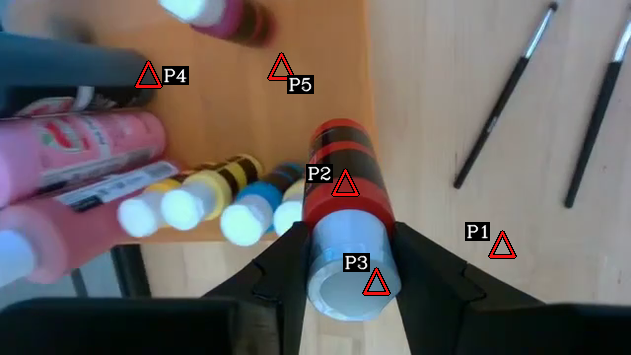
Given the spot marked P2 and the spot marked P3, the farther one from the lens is the spot marked P2.
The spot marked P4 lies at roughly 275 mm from the camera.
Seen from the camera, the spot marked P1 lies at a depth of 261 mm.
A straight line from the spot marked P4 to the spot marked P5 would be 119 mm long.
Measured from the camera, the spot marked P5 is 259 mm away.
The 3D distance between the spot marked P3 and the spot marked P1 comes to 224 mm.
